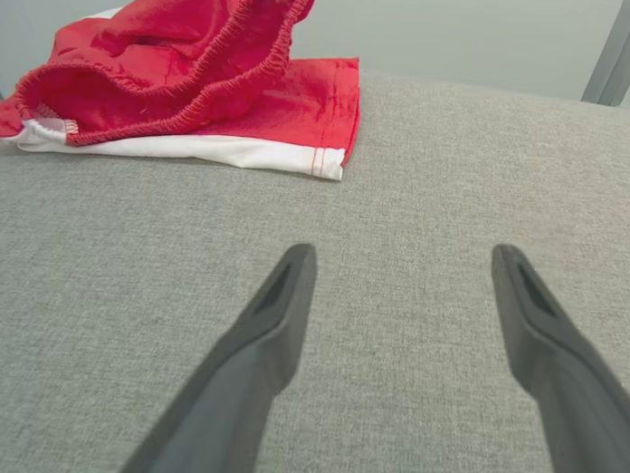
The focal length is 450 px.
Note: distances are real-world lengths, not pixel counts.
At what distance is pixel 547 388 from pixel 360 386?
0.108m

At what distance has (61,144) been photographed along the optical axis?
279 mm

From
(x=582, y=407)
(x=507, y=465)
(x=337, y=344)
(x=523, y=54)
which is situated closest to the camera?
(x=582, y=407)

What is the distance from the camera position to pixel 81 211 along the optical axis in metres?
0.247

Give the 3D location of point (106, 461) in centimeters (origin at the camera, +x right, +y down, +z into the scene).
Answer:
(-7.0, 7.6, 15.9)

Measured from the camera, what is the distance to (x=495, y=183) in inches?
10.15

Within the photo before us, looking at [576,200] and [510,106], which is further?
[510,106]

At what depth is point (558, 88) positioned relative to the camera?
0.649 metres

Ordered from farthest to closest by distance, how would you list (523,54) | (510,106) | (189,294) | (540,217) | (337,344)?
(523,54) → (510,106) → (540,217) → (189,294) → (337,344)

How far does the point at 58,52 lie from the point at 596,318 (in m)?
0.390

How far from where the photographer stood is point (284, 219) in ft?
0.771

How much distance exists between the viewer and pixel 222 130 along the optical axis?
11.34 inches

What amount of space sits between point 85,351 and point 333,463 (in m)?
0.107

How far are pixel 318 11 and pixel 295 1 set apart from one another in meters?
0.429

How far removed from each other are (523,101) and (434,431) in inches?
12.34

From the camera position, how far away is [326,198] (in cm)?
24.8

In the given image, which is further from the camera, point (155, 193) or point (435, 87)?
point (435, 87)

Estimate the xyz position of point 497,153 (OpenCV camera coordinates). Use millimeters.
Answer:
(123, -57, 283)

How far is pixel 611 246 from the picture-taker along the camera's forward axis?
21.8 cm

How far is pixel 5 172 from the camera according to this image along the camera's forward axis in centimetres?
28.0

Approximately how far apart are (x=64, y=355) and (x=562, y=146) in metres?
0.316

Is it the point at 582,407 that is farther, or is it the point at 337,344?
the point at 337,344

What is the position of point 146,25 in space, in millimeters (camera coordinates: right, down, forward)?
(-113, -143, 316)
